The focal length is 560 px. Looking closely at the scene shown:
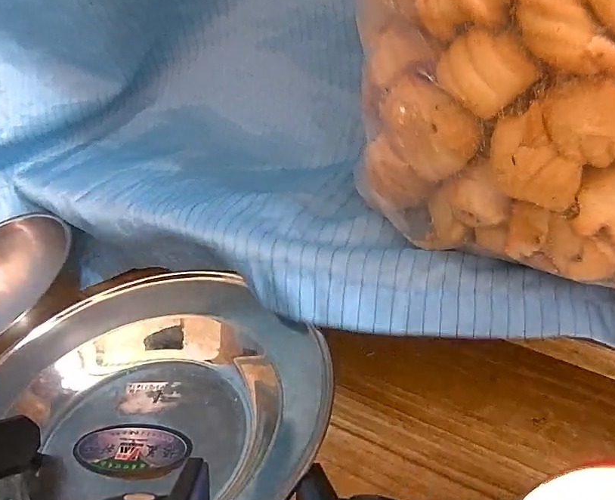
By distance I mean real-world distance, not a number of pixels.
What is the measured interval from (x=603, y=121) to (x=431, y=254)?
88mm

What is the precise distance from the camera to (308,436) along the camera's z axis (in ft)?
0.480

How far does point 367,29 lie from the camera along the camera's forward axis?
18.3cm

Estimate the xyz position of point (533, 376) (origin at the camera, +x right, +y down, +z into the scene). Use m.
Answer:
(0.105, 0.055, 0.238)

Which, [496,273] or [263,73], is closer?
[496,273]

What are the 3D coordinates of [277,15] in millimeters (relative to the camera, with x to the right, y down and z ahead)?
(-13, -122, 273)

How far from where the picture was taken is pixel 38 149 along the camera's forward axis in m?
0.337

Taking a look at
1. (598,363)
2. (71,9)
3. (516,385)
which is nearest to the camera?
(598,363)

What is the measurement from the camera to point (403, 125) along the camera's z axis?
0.178 meters

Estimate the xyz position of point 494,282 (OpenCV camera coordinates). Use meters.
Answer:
(0.065, 0.010, 0.188)

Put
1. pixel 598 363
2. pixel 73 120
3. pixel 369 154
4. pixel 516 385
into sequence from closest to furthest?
1. pixel 598 363
2. pixel 369 154
3. pixel 516 385
4. pixel 73 120

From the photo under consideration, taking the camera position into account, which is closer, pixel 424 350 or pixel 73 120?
pixel 424 350

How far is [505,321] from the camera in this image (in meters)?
0.183

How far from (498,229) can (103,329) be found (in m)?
0.155

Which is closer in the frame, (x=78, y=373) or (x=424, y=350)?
(x=78, y=373)

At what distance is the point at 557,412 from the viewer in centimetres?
22.1

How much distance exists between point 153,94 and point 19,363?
185 millimetres

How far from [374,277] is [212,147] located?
0.134 meters

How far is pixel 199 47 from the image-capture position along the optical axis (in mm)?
298

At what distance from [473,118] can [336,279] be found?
0.085m

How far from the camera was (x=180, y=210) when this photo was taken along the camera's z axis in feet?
0.897

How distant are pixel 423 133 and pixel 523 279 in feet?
0.198

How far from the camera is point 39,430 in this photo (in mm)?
169
